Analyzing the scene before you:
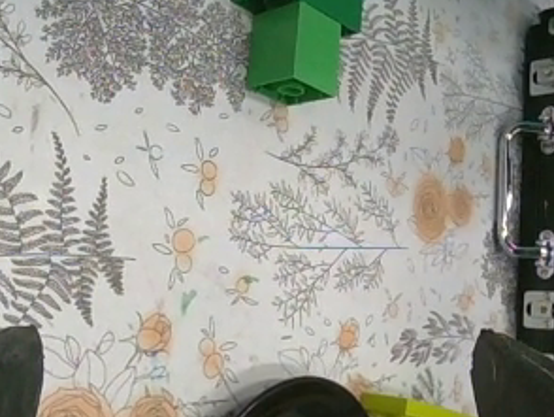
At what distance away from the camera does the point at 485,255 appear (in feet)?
1.792

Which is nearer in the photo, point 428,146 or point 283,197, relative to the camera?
point 283,197

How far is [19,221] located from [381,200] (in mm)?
237

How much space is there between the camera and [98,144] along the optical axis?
305mm

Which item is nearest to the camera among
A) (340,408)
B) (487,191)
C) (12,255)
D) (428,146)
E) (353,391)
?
(12,255)

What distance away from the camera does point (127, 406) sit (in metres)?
0.307

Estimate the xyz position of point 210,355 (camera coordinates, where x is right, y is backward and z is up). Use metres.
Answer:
(-0.031, -0.342, -0.069)

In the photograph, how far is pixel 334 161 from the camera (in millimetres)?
418

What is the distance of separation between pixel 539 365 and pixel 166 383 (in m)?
0.230

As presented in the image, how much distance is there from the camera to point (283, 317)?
381 mm

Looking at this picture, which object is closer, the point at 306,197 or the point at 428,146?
the point at 306,197

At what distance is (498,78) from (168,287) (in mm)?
353

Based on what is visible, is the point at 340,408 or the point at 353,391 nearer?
the point at 340,408

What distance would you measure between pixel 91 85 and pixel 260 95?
100 millimetres

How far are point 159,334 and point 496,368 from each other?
0.211 meters

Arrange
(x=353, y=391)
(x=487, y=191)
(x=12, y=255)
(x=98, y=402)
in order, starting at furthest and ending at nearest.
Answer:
(x=487, y=191), (x=353, y=391), (x=98, y=402), (x=12, y=255)

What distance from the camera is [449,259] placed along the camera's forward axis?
0.506 metres

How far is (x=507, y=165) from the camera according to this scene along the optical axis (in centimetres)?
56.4

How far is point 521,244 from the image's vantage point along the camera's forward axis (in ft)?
1.896

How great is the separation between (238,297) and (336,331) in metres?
0.080

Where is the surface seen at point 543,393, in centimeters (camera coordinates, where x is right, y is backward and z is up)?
(4.1, -11.2, -2.8)

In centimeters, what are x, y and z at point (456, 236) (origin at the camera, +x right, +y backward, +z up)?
(12.5, -51.6, -2.0)

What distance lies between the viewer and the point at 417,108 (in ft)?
1.589
